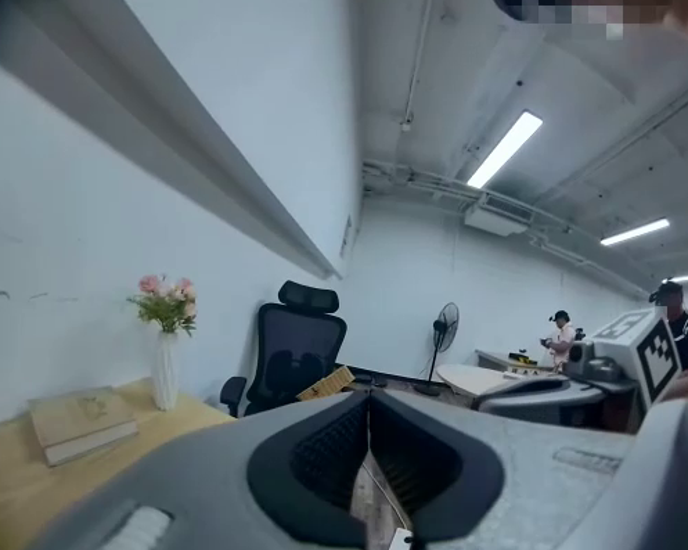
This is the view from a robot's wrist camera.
Q: Taking pixel (270, 153) as the reference, how far behind it is pixel (295, 182) in depth?
A: 273 mm
Q: Taking pixel (252, 114) as the reference, how far behind it is pixel (424, 126) in depth?
A: 1479 mm
Q: Taking pixel (310, 144) as the reference, how far behind it is pixel (461, 219) in depth?
A: 2318 mm
Q: What's the range from the camera to pixel (357, 348)?
A: 3320 mm
Q: Pixel (310, 144) from pixel (252, 114), distance?
A: 546 mm
Q: What distance separates pixel (270, 153) from pixel (461, 219)?
A: 3616 mm
